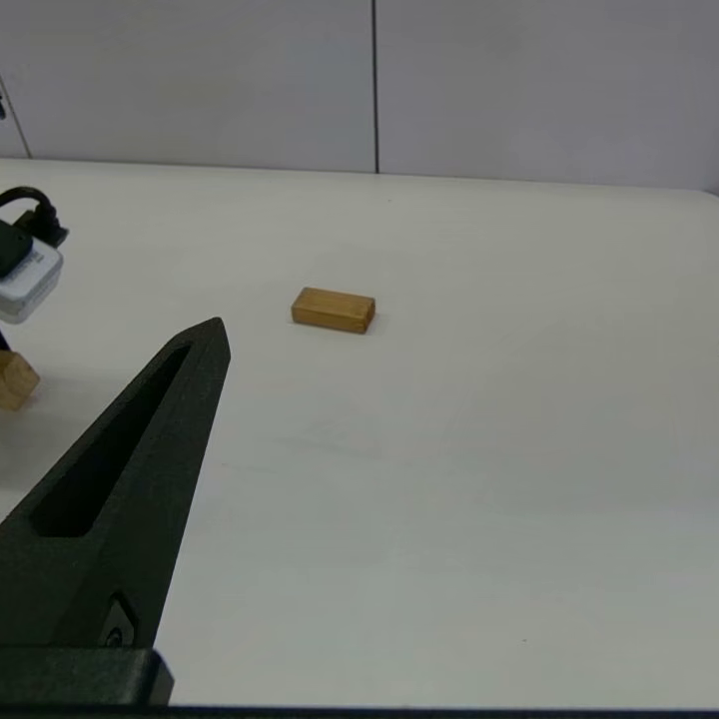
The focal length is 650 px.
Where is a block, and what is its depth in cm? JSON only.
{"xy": [336, 311], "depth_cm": 47.9}
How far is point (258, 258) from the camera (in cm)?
56.4
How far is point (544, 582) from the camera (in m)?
0.329
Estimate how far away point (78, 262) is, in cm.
55.7
